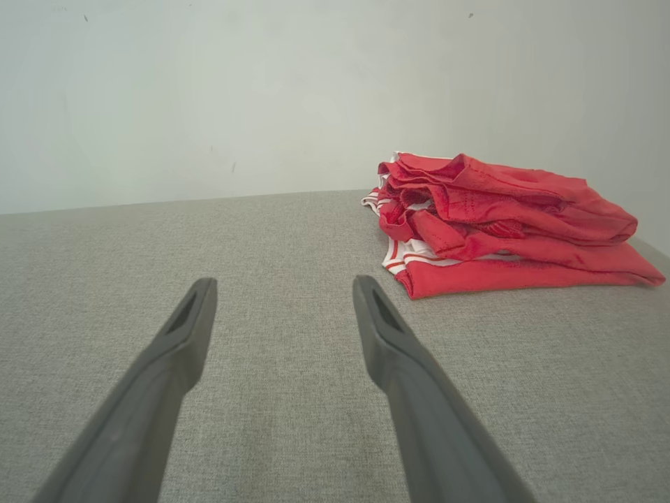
Out of point x=464, y=199 and point x=350, y=445, which is closer in? That would be point x=350, y=445.
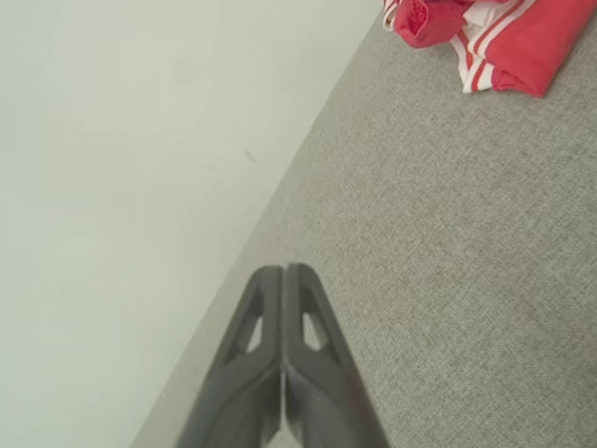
Out of point x=129, y=132 and point x=553, y=227, which is closer in? That would be point x=553, y=227.
